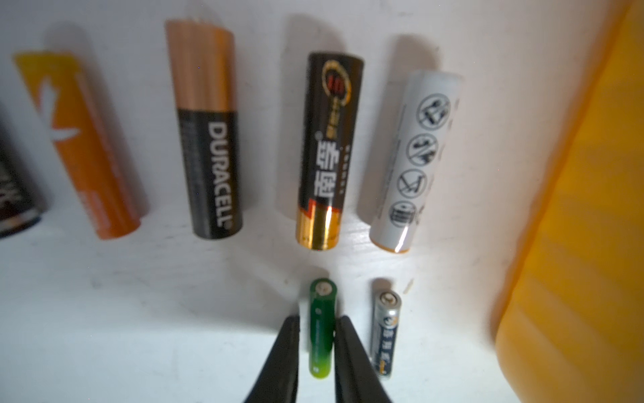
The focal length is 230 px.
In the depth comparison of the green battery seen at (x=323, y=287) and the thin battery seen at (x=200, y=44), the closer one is the thin battery.
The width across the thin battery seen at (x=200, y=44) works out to 0.013 m.
